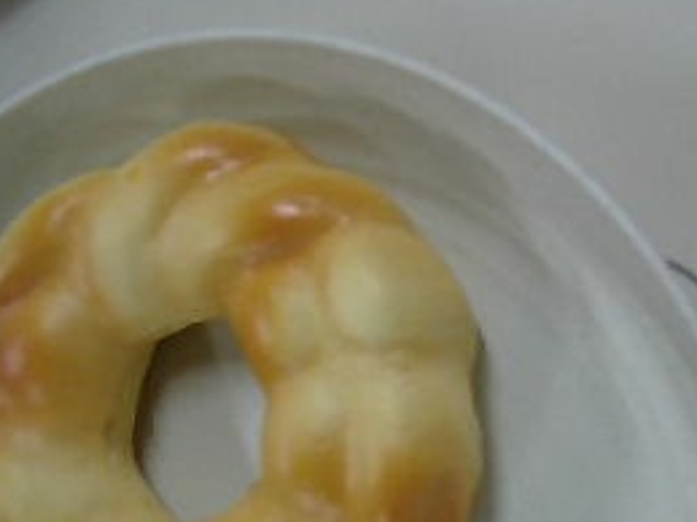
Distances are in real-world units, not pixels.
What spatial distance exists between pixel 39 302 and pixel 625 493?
11.1 centimetres

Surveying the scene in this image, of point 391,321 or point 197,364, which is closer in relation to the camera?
point 391,321

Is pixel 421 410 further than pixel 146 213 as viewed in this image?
No

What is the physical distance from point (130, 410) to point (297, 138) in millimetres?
62

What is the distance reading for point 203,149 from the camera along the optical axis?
0.744 ft

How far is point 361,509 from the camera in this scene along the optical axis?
0.656 ft

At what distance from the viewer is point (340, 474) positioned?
20.2cm

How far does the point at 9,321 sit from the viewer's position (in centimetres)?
23.8

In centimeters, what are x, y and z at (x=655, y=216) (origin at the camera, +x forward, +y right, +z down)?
(20.9, 5.2, -0.8)

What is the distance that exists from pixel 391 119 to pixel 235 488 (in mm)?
77

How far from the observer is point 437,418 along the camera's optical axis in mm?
203

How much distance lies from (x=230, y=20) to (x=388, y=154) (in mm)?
47

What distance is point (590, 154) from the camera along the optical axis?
0.215 meters

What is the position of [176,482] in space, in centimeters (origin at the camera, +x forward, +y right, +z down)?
(24.9, -3.3, 4.3)

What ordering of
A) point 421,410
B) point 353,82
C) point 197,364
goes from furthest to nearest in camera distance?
point 197,364 → point 353,82 → point 421,410

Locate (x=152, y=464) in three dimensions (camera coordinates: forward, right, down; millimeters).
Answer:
(251, -38, 40)

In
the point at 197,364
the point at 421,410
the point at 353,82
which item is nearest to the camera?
the point at 421,410

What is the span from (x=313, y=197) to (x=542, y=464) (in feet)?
0.198

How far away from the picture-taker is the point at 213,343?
0.807 feet

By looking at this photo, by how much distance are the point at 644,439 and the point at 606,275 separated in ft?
0.093

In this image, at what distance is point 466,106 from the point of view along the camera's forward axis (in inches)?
8.39

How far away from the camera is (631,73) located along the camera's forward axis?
213mm
